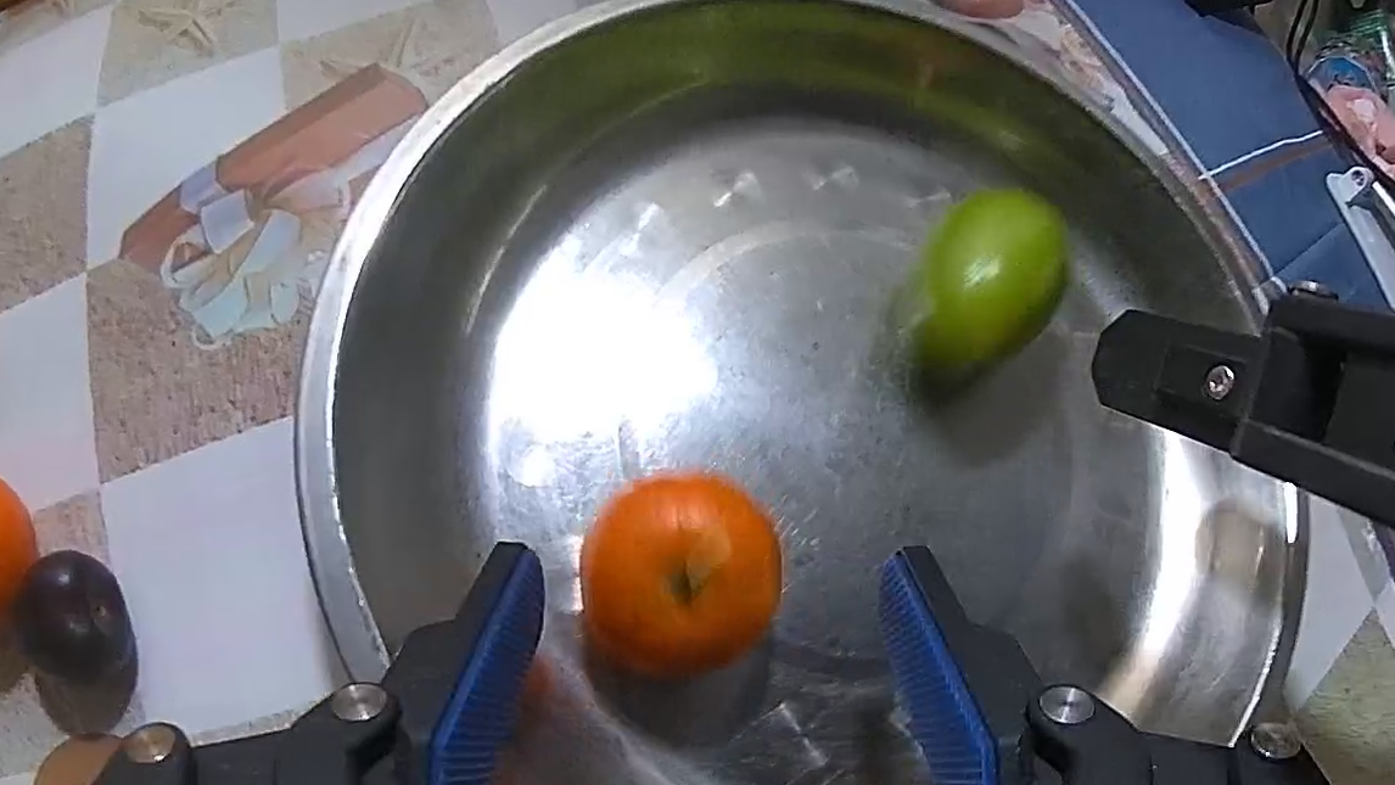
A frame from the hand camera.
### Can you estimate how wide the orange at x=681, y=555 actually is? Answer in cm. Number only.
3.5

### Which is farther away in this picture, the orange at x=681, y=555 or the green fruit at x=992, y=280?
green fruit

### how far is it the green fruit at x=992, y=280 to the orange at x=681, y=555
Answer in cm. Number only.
9.2

